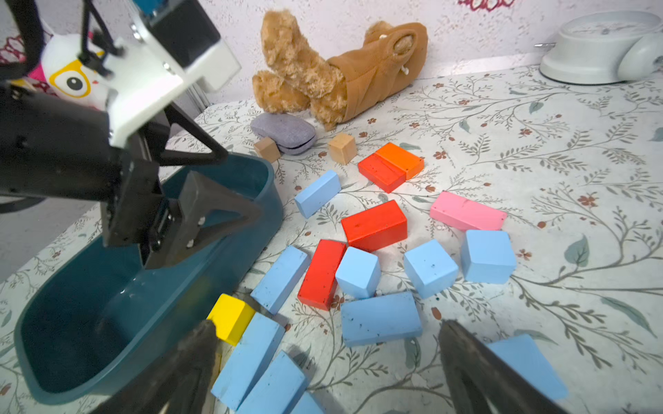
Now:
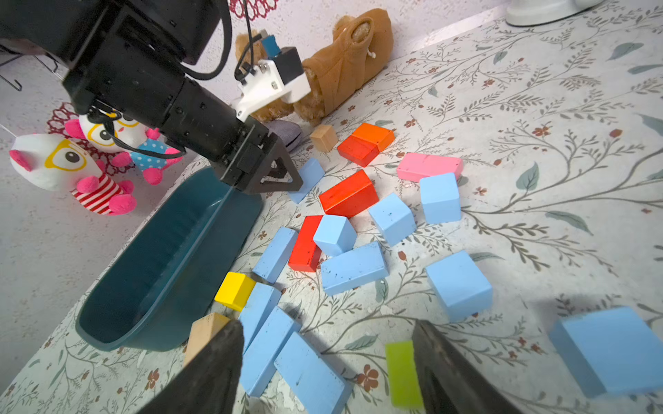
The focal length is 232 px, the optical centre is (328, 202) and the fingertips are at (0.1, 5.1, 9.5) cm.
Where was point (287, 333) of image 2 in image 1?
[297, 392]
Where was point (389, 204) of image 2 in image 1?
[431, 252]
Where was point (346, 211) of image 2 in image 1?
[371, 245]
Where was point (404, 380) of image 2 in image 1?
out of view
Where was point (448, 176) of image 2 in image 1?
[500, 236]
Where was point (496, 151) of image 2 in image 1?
[539, 211]
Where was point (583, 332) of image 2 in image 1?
out of view
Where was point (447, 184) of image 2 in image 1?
[500, 246]
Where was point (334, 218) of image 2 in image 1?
[362, 255]
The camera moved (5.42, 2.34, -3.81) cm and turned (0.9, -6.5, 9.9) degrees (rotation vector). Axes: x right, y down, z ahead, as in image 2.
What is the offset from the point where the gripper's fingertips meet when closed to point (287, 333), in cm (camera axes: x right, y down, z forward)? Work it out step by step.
Same point in image 1: (297, 392)
Lens distortion: small
With the camera's turn undone = (297, 392) rotated by (-0.9, 6.5, -9.9) degrees = (357, 398)
Disparity in x = 357 − 287 = 70 px
Pixels from centre = 357 − 328 = 29 px
Depth = (focal length × move right − pixels from centre × move ahead) / disparity = (232 × 5.42 − 29 × (-3.81)) / 70 = (1257.44 − (-110.49)) / 70 = 1367.93 / 70 = 19.5 cm
Right of the camera ≈ -3.5 cm
Down from the camera ≈ 10.2 cm
From the fingertips = (right, down, depth) − fingertips = (-3.5, 10.2, 19.5) − (0.1, 5.1, 9.5) = (-3.6, 5.1, 10.0) cm
Between the fingers? no
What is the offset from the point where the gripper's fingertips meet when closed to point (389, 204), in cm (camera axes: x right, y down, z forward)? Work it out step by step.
Same point in image 1: (431, 252)
Lens distortion: small
With the camera's turn undone = (431, 252) rotated by (-0.9, 6.5, -9.9) degrees = (473, 237)
Disparity in x = 473 − 389 = 84 px
Pixels from centre = 473 − 328 = 145 px
Depth = (focal length × move right − pixels from centre × move ahead) / disparity = (232 × 5.42 − 145 × (-3.81)) / 84 = (1257.44 − (-552.45)) / 84 = 1809.89 / 84 = 21.5 cm
Right of the camera = (x − centre x) × depth / focal length = (389 − 328) × 21.5 / 232 = 5.7 cm
Down from the camera = (y − centre y) × depth / focal length = (204 − 202) × 21.5 / 232 = 0.2 cm
From the fingertips = (right, down, depth) − fingertips = (5.7, 0.2, 21.5) − (0.1, 5.1, 9.5) = (5.6, -4.9, 12.0) cm
Between the fingers? no
